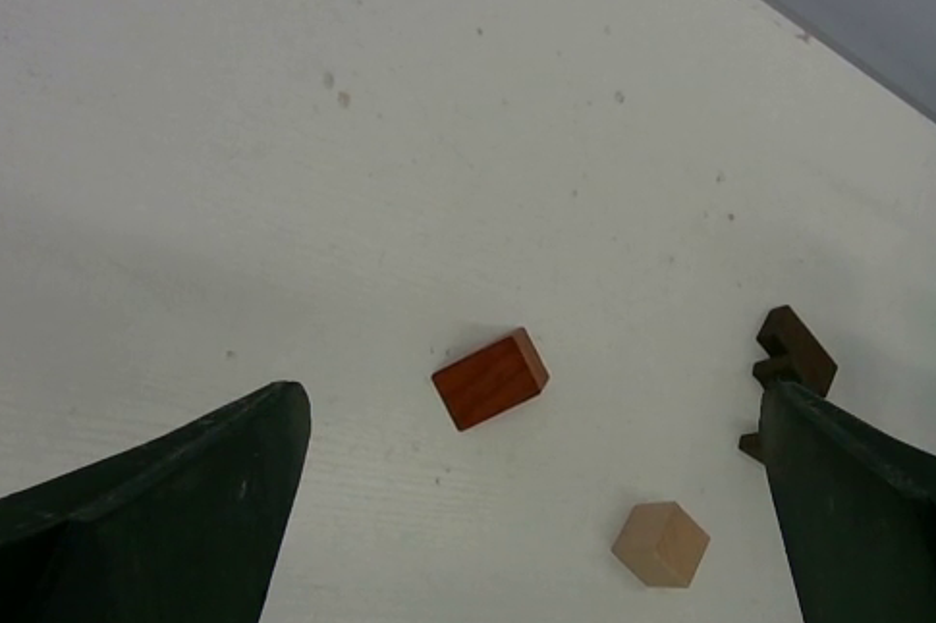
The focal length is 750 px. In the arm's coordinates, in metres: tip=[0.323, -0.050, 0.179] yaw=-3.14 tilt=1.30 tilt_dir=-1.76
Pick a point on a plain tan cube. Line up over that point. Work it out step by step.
Plain tan cube: pixel (660, 544)
Where the gripper would land: (273, 528)
Error right in the image: about 0.174 m
Error up in the image: about 0.002 m
Image right, in the arm's axes = (cos(yaw), sin(yaw)) = (cos(-3.14), sin(-3.14)) = (-1.000, -0.002)
Image up, in the arm's axes = (-sin(yaw), cos(yaw)) = (0.002, -1.000)
Move = error right * image right + error up * image up = 0.174 * (-1.000, -0.002) + 0.002 * (0.002, -1.000) = (-0.174, -0.002) m
Target = tip + move = (0.323, -0.050) + (-0.174, -0.002) = (0.149, -0.052) m
Distance to move = sqrt((-0.174)^2 + (-0.002)^2) = 0.174 m
Lined up already (within 0.02 m)? 0.174 >= 0.02, so no
